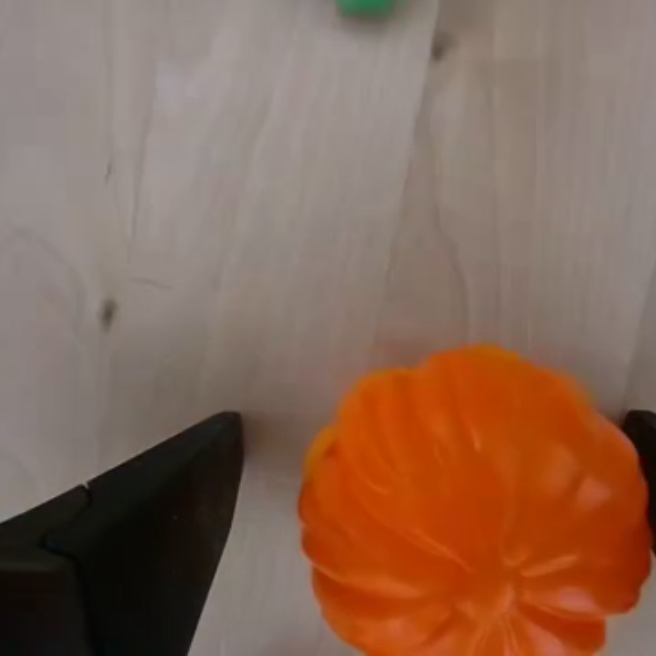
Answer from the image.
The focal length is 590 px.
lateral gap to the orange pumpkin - right 0.5cm
